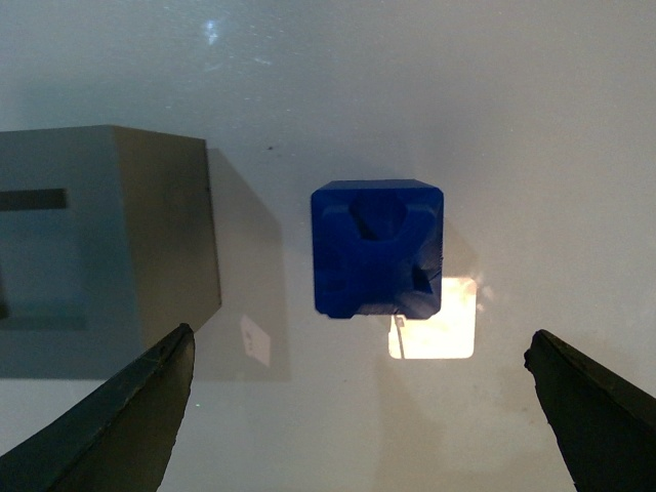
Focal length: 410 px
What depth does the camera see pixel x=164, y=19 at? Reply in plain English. Looking through the camera, pixel x=164, y=19 is about 19.8 cm away.
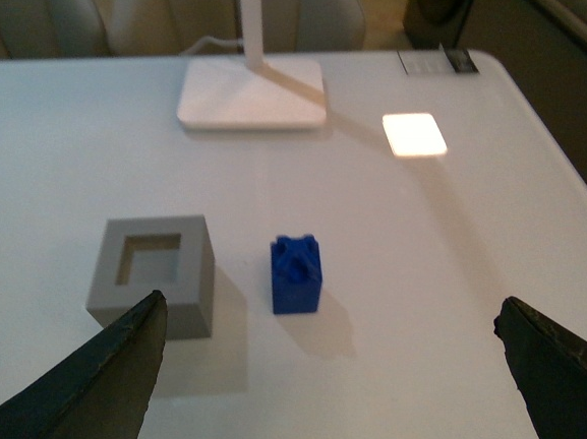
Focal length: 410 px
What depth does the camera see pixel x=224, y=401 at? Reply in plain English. Looking through the camera, pixel x=224, y=401 is about 35.7 cm away.
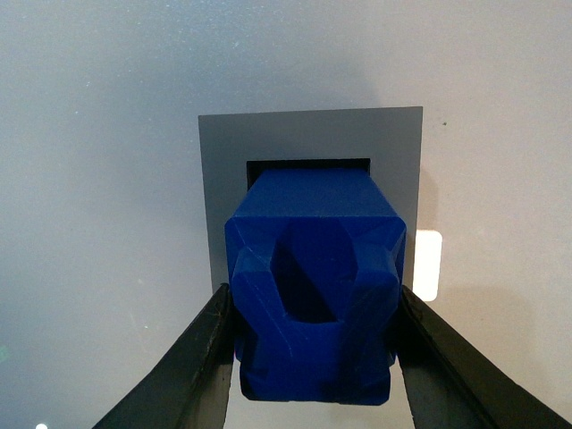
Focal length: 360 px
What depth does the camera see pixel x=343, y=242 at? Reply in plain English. Looking through the camera, pixel x=343, y=242 is about 8.6 cm away.
